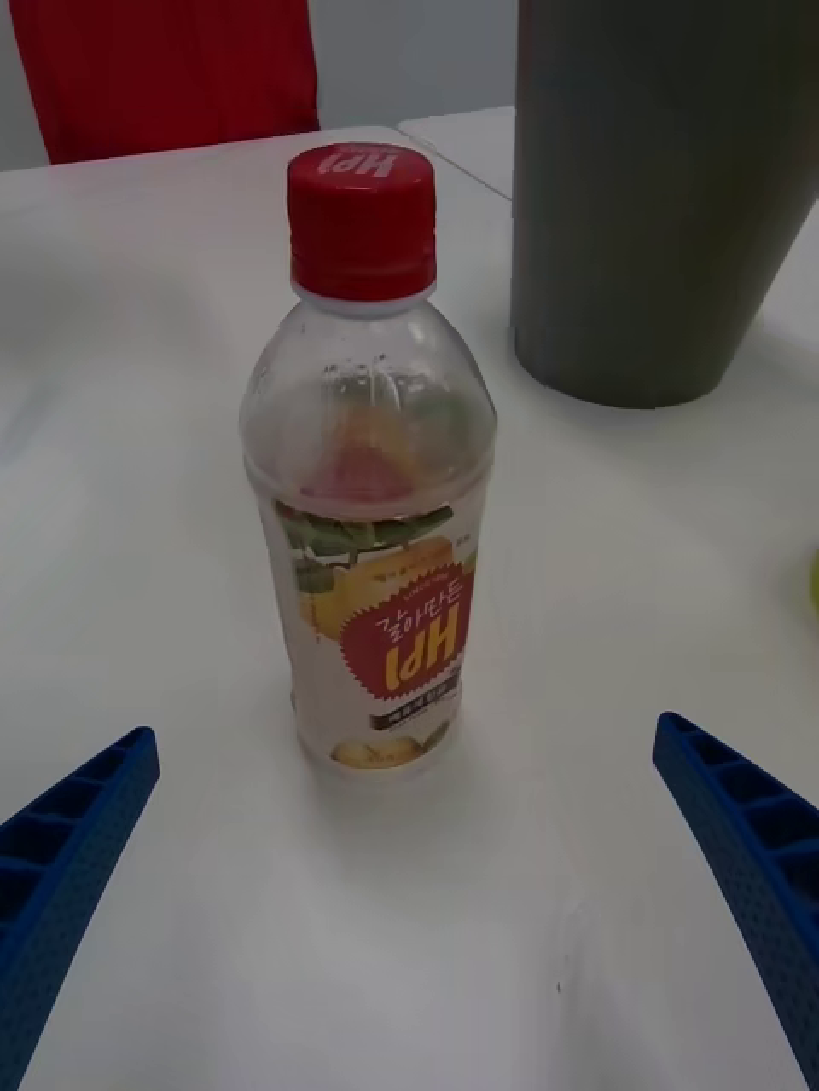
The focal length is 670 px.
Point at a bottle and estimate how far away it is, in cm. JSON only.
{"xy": [367, 445], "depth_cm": 14.9}
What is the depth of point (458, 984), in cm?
21.2
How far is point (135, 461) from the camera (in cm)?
39.2
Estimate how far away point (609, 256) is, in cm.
36.9
